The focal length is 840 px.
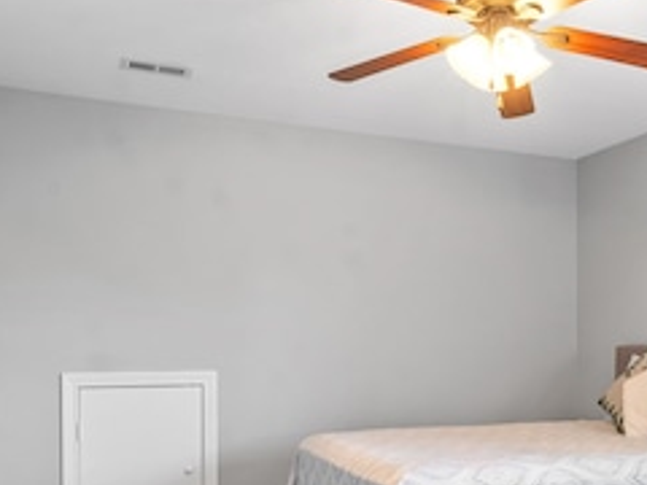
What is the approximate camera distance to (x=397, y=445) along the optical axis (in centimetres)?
361

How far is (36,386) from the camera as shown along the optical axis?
4.58 meters

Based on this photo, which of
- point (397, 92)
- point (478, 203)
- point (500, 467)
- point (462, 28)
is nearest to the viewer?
point (500, 467)

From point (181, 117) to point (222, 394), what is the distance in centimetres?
154

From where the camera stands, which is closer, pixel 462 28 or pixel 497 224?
pixel 462 28

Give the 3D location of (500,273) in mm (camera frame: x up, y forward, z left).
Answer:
(-203, 5403, -1154)

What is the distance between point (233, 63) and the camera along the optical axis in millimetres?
4153

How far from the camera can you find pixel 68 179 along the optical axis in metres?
4.76

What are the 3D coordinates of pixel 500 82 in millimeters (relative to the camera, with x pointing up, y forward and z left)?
(529, 2832, -596)

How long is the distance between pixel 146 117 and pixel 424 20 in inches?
76.6

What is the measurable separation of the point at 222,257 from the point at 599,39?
2763mm

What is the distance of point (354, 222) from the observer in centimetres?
515

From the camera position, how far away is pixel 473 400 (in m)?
5.26

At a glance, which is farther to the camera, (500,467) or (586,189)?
(586,189)

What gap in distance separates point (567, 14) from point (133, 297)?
8.83 feet

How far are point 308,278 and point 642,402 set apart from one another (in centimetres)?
208

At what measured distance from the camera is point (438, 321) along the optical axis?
525 cm

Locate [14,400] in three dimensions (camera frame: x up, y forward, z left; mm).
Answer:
(-815, 4539, 1512)

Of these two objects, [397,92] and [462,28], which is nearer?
[462,28]

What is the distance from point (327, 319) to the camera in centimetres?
504

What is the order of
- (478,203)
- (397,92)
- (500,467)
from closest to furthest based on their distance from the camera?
(500,467)
(397,92)
(478,203)

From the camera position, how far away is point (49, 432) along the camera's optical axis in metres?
4.56

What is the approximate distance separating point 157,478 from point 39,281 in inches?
46.5
